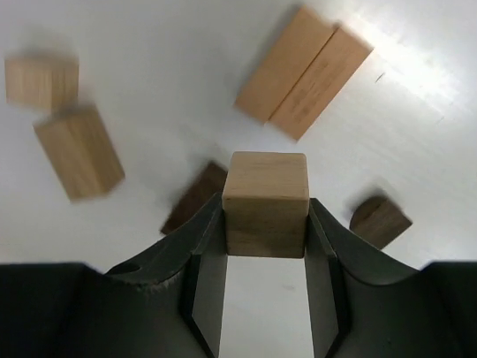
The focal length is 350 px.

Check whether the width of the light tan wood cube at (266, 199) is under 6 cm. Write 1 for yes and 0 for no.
1

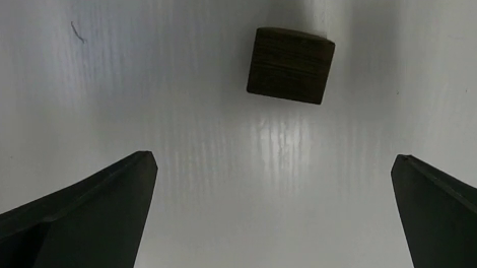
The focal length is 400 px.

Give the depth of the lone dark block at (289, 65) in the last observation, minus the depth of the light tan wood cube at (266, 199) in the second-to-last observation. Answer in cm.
5.8

